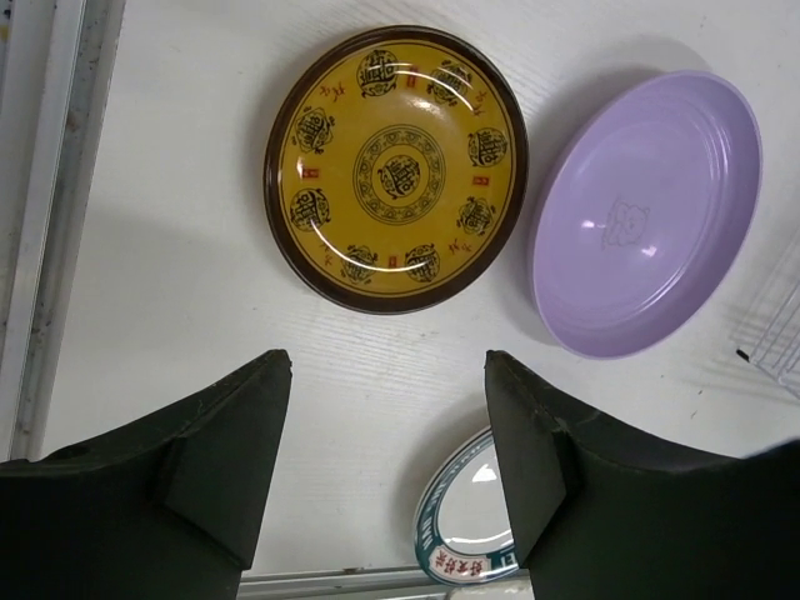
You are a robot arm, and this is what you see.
Left or right of the claw is the plain lavender round plate at pixel x=651, y=194?
Right.

How far are the tips of the gripper jaws from the yellow-and-brown plate at pixel x=395, y=165?
0.148 meters.

